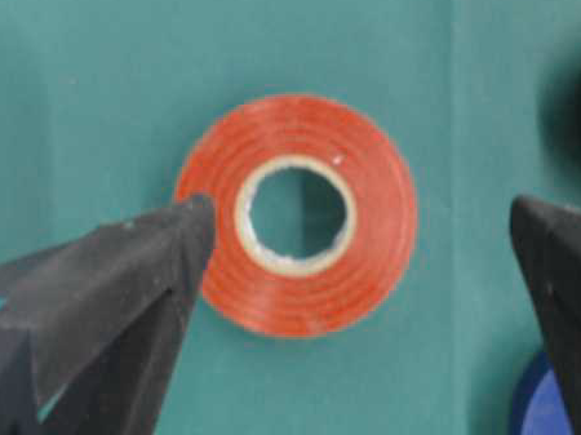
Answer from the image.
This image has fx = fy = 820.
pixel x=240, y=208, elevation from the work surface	0.018 m.
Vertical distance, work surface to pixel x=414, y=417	0.000 m.
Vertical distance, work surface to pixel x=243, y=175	0.018 m.
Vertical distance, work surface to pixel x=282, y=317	0.018 m.
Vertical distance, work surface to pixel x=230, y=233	0.018 m.
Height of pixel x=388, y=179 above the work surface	0.019 m.
